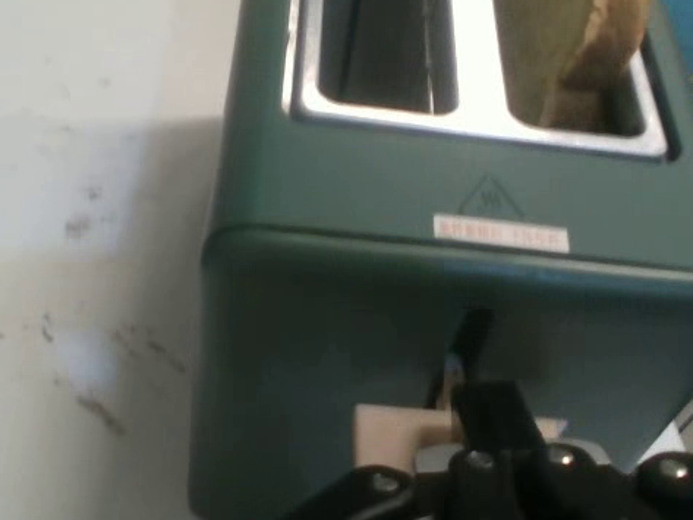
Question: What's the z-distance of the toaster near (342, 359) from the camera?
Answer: Measured from the camera, the toaster near (342, 359) is 21.2 centimetres away.

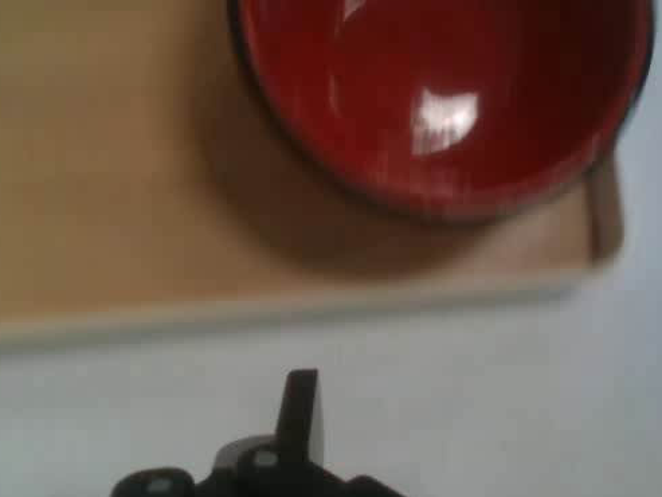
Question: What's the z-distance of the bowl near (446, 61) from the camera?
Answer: Measured from the camera, the bowl near (446, 61) is 33.1 centimetres away.

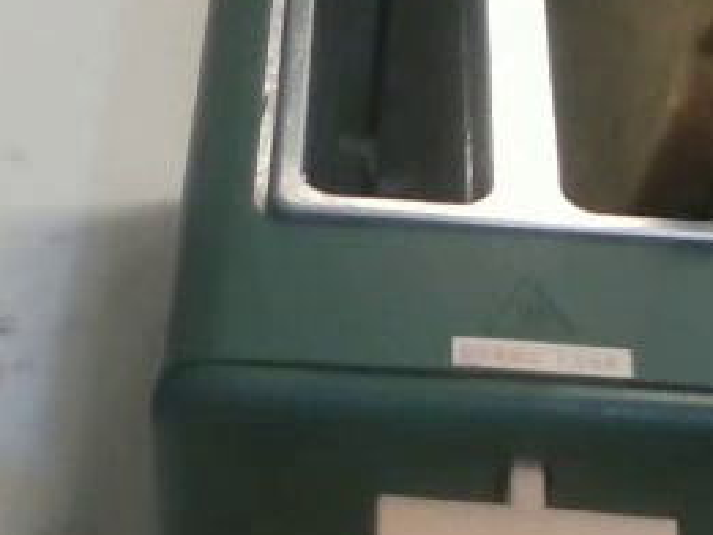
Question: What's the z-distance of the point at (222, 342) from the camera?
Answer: Measured from the camera, the point at (222, 342) is 27.0 centimetres away.

